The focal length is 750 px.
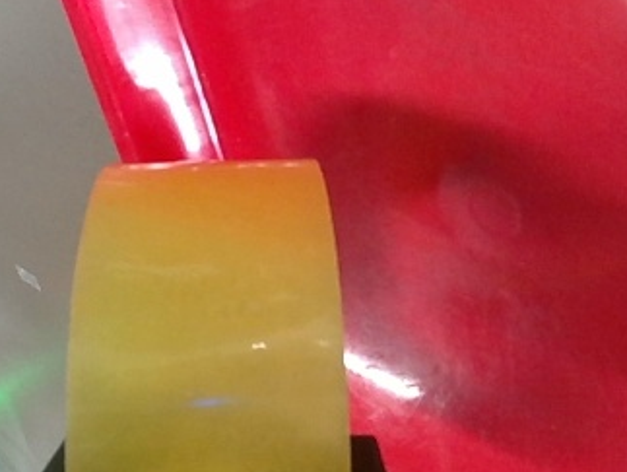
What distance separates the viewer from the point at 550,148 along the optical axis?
0.581ft

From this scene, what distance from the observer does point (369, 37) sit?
197 millimetres

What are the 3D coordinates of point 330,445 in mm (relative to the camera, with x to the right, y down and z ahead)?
(3, 37, 135)

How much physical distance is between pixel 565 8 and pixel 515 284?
7.9 cm

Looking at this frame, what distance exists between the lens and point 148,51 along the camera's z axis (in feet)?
0.81

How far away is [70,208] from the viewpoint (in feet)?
1.34

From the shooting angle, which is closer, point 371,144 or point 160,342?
point 160,342

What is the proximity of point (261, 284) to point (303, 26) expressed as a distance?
9.9 centimetres

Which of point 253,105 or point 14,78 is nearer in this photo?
point 253,105

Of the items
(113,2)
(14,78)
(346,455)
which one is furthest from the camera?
(14,78)

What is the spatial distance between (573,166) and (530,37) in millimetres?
31

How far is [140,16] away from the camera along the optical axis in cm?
24.2

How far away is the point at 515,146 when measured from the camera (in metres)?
0.18

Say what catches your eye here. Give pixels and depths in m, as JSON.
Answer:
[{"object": "tape", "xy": [210, 375], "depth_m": 0.135}, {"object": "tray", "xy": [583, 82], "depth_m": 0.163}]

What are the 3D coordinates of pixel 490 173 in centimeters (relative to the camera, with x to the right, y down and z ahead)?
(4.5, -1.6, 19.3)

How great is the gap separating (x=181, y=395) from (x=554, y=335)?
4.48 inches

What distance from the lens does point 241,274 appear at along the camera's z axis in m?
0.14

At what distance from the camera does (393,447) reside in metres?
0.29
